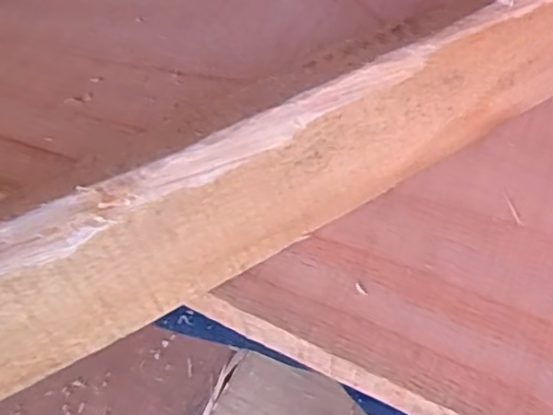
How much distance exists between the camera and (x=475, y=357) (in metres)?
0.187

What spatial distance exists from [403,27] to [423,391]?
122 mm

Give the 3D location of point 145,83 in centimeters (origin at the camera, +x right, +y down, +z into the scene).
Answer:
(-5.2, -5.2, 25.0)

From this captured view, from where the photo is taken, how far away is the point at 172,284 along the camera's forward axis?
0.633ft

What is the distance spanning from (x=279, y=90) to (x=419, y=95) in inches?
1.91

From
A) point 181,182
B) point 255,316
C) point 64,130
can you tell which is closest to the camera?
point 181,182

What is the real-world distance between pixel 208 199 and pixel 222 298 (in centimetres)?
3.7

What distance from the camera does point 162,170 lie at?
0.576 feet

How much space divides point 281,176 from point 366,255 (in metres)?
0.043

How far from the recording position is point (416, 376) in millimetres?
186

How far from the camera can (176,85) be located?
250 mm

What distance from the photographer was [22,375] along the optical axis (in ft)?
0.611

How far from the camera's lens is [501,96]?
0.707ft

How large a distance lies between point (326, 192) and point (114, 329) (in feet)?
0.251

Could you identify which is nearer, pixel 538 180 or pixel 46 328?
pixel 46 328

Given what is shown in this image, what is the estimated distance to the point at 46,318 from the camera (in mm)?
181

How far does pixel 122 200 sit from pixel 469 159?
12.7cm

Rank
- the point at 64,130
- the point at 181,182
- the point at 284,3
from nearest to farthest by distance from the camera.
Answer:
the point at 181,182
the point at 64,130
the point at 284,3

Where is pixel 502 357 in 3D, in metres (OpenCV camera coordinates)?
(0.073, 0.048, 0.186)

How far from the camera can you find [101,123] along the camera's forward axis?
0.794 ft

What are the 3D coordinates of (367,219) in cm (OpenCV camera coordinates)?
(3.4, 0.4, 21.4)

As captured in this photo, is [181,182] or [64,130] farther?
[64,130]
